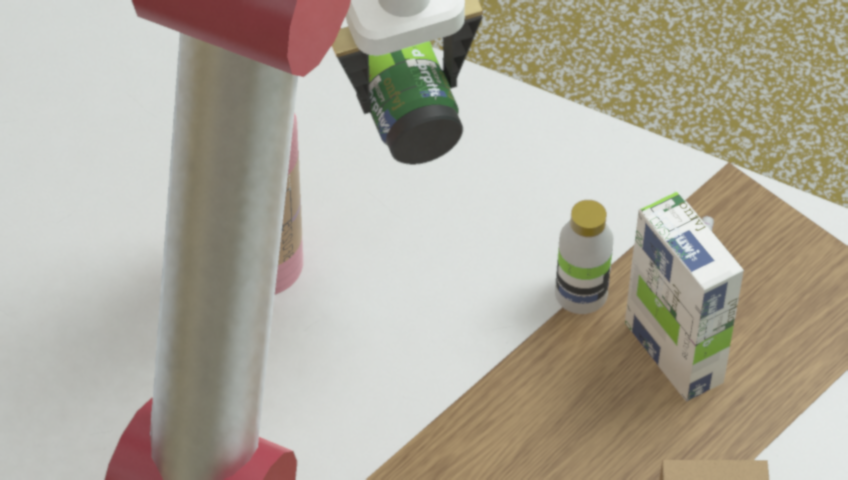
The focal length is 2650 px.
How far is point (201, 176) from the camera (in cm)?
175.5
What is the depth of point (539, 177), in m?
2.35
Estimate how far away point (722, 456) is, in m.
2.18
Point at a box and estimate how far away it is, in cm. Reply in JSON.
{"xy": [682, 295], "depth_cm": 212.3}
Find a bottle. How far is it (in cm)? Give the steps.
Position in the image: (584, 259)
Edges: (558, 254), (611, 258)
Size in the image = √((611 − 558)² + (258 − 254)²) = 53 px
Actual size ≈ 4.4 cm
Depth = focal length × actual size ÷ size in the image = 2650 × 4.4 ÷ 53 = 220.0 cm
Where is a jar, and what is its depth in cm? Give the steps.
Position in the image: (413, 105)
Edges: (390, 53), (434, 159)
Size in the image = √((434 − 390)² + (159 − 53)²) = 115 px
Actual size ≈ 9.2 cm
Depth = focal length × actual size ÷ size in the image = 2650 × 9.2 ÷ 115 = 212.0 cm
